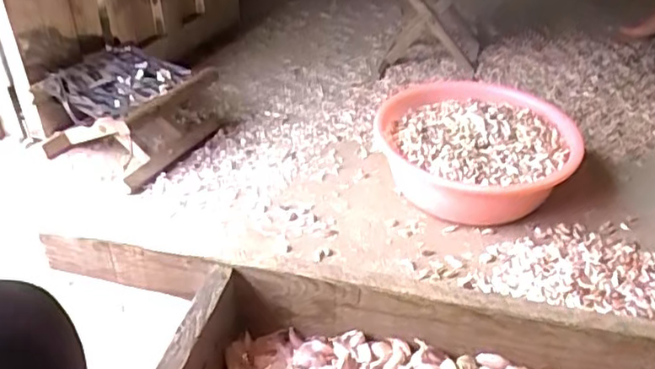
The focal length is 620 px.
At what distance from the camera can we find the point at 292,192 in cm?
111.9

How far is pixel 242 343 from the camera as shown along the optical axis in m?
0.47

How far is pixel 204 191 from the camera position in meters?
1.11

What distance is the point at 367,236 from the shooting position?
1.08m

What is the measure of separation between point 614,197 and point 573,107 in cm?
34.4

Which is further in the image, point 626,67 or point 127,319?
point 626,67

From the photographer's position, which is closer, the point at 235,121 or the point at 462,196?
the point at 462,196

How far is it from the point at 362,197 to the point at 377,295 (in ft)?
2.47

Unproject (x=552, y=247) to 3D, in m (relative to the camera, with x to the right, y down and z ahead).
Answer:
(0.376, 0.106, 1.033)

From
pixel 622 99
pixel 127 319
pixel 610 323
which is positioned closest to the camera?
pixel 610 323

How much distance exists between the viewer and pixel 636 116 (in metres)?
1.40

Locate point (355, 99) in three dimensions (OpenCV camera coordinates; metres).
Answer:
(0.073, -0.223, 1.618)

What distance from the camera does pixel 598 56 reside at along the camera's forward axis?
5.503 feet

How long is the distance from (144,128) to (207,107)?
0.520 feet

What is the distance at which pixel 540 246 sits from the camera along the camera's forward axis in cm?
104.3

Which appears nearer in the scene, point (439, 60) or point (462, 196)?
point (462, 196)

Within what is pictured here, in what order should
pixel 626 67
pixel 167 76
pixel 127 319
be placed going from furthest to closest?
pixel 626 67
pixel 167 76
pixel 127 319

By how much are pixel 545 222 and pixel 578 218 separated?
0.06 metres

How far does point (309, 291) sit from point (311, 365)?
5.3 cm

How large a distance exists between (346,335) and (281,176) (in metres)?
0.72

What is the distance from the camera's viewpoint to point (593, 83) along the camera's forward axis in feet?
4.98

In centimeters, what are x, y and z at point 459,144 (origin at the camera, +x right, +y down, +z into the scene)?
(23.5, -7.1, 110.5)

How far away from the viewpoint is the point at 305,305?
1.507 ft
